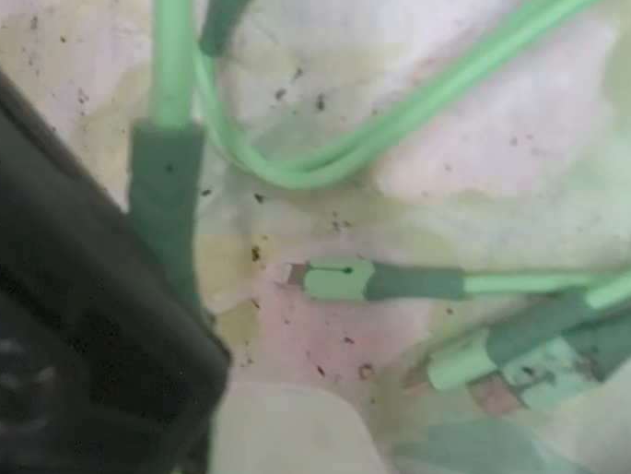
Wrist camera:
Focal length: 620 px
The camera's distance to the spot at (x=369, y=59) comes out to 132 millimeters.
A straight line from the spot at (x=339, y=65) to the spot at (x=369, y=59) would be 6 millimeters long.
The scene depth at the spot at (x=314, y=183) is 136 millimeters.
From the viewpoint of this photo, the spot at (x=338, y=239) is 142 millimeters away.
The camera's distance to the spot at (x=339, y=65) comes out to 134 millimeters.
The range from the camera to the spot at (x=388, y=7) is 128 millimeters.
